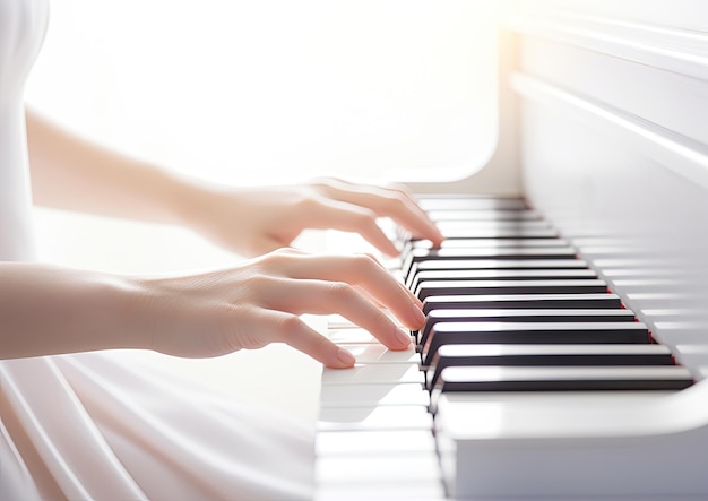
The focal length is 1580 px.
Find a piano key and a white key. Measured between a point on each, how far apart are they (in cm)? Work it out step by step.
Piano key: at (562, 379), depth ≈ 61.6 cm
White key: at (378, 468), depth ≈ 57.6 cm
Gap in the image plane ≈ 7.8 cm
Depth gap = 61.6 - 57.6 = 4.0 cm
Distance = √(gap in the image plane² + depth gap²) = √(7.8² + 4.0²) = 8.8 cm
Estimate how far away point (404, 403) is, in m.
0.634
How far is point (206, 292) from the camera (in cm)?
65.7
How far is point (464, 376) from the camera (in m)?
0.619
